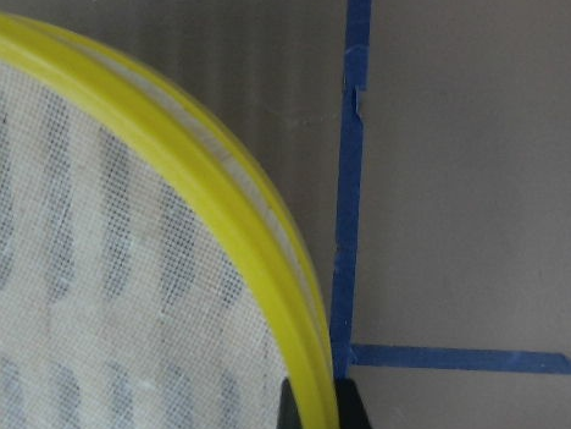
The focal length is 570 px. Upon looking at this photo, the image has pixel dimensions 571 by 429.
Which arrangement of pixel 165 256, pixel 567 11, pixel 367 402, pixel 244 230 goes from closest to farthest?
pixel 244 230 → pixel 165 256 → pixel 567 11 → pixel 367 402

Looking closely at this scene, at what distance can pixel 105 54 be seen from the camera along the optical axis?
0.108m

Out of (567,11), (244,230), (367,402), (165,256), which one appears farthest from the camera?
(367,402)

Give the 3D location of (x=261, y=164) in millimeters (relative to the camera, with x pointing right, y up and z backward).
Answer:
(-10, 22, -248)

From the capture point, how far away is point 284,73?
0.795 ft

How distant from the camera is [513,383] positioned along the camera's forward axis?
26.3 cm

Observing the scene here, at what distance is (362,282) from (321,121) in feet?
0.243

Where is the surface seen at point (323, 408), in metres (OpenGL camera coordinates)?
(0.008, -0.041, -0.122)

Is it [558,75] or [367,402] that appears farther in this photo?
[367,402]

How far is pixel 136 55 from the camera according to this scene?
241 mm

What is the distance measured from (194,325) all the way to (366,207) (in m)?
0.127

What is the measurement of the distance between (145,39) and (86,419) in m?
0.155

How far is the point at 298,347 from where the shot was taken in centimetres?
11.8

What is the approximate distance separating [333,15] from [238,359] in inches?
6.17

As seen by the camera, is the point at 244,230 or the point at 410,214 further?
the point at 410,214

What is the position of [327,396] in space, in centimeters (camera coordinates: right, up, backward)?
(0.9, -3.9, -12.3)

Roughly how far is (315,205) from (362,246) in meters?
0.028

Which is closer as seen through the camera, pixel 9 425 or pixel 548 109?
pixel 9 425

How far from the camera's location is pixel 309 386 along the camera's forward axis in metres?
0.121

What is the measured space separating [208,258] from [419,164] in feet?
0.454

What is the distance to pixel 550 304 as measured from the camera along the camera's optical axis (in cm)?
25.7

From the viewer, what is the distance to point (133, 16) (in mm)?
238

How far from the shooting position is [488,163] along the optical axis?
24.8 cm
